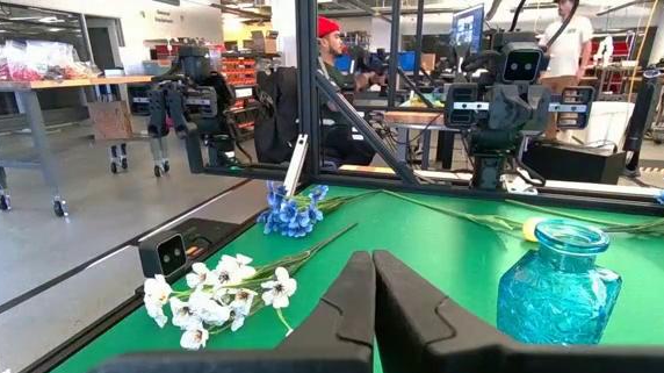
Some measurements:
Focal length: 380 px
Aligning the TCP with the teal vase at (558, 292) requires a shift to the right.
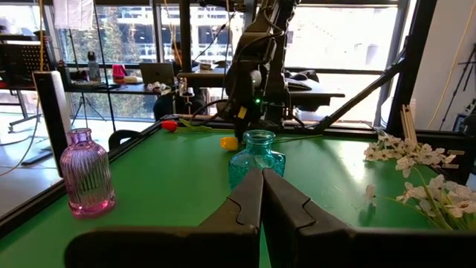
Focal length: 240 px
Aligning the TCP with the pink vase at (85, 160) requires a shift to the left.
